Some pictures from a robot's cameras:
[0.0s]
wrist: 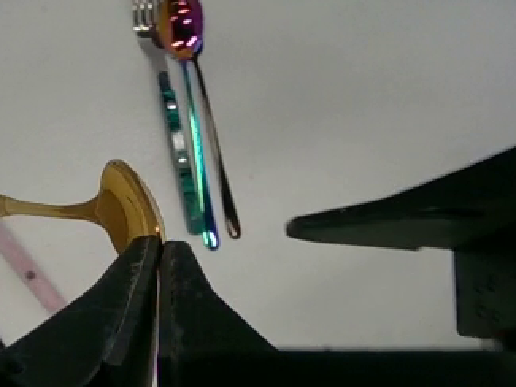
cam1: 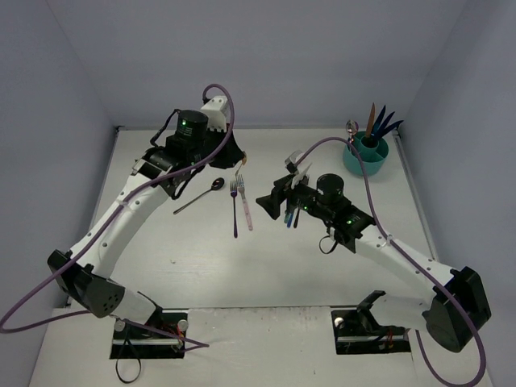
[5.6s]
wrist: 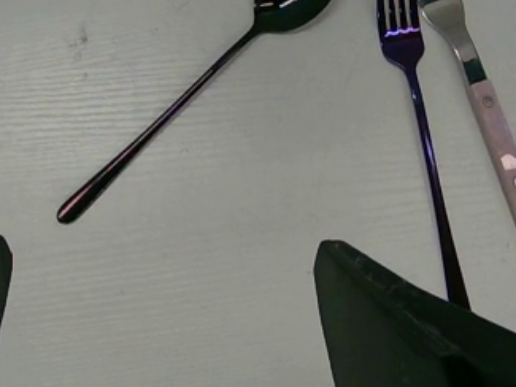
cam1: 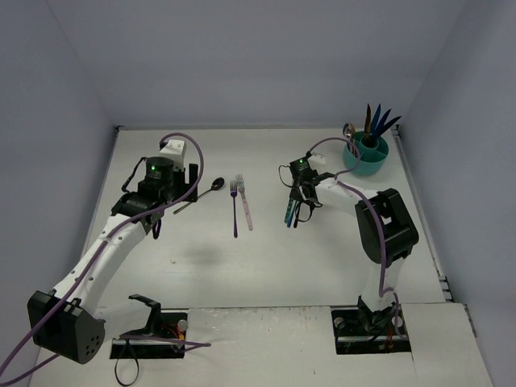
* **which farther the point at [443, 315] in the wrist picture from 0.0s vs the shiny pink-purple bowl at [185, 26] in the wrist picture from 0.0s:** The point at [443, 315] in the wrist picture from 0.0s.
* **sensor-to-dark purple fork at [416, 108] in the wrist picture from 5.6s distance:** 35.2 cm.
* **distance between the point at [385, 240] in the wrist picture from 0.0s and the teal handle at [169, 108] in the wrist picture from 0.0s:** 26.4 cm.
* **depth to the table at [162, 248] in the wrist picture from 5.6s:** 33.6 cm.
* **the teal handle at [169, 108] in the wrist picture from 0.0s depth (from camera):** 48.2 cm.
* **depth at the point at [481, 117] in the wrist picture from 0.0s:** 64.2 cm.
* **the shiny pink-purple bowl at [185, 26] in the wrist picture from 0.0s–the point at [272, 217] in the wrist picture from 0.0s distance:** 17.0 cm.
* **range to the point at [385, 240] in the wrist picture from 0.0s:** 26.4 cm.
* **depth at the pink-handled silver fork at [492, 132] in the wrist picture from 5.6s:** 35.0 cm.
